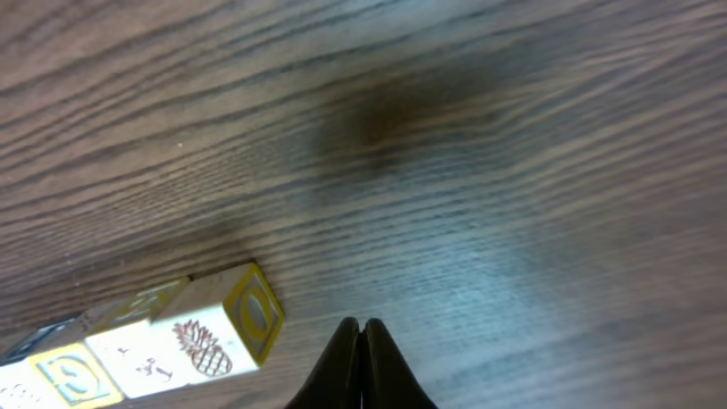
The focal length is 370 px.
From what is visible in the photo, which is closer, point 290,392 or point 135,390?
point 135,390

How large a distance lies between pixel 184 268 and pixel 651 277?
0.587 feet

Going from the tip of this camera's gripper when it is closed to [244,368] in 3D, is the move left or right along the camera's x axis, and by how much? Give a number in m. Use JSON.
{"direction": "left", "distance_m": 0.040}

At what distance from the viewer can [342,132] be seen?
0.411 ft

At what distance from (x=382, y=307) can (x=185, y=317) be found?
0.237 feet

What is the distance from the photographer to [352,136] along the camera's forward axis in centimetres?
12.6

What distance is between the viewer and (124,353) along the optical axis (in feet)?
0.436

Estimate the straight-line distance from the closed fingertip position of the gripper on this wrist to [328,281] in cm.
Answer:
5.4

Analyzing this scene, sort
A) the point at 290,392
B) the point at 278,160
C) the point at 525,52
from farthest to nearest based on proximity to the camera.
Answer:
the point at 290,392
the point at 278,160
the point at 525,52

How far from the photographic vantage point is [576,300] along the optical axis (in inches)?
5.41

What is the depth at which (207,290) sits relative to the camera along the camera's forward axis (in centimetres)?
13.7

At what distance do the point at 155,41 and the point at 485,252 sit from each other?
13.6 centimetres

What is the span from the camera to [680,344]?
0.139 m

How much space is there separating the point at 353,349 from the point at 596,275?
0.344 feet

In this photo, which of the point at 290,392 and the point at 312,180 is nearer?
the point at 312,180

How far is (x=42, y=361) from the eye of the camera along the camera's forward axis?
14.0cm

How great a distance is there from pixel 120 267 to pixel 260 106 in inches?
3.81

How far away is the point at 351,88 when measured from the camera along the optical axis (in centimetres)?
12.0

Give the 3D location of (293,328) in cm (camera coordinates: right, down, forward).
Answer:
(-2.9, 5.4, 15.7)

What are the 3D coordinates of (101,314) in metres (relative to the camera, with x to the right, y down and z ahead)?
(-0.108, 0.046, 0.152)

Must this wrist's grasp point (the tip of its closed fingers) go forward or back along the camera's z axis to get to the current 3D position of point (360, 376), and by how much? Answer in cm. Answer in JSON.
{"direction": "back", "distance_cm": 1.8}

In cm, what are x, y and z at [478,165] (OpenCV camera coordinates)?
(4.0, -1.3, 12.4)

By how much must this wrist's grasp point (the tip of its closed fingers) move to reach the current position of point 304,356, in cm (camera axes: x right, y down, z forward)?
(-2.4, 3.3, 6.7)

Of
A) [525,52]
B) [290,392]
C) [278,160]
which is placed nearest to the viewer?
[525,52]

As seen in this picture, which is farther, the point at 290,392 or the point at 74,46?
the point at 290,392

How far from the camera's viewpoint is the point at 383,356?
71 mm

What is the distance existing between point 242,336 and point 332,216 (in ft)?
0.170
